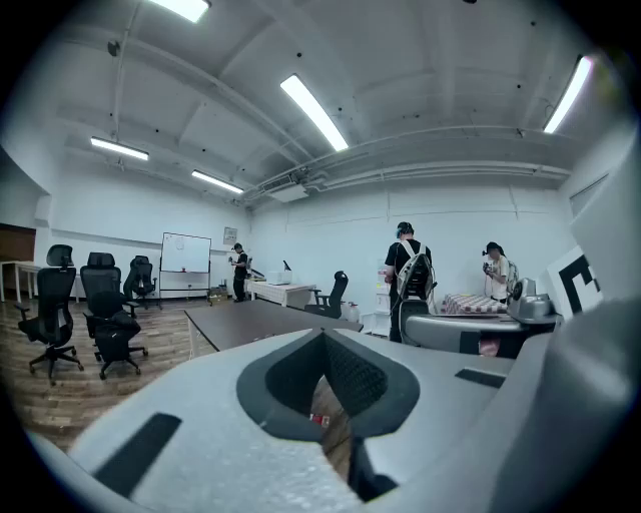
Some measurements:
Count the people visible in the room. Three people
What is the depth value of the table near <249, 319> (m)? 1.03 m
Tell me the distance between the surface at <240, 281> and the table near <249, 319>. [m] 2.98 m
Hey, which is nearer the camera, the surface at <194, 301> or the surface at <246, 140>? the surface at <246, 140>
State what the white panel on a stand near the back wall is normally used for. It is a whiteboard, normally used for writing and drawing with erasable markers.
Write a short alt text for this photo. Fisheye view past a gripper into a white-walled room with office chairs, tables and people standing and working.
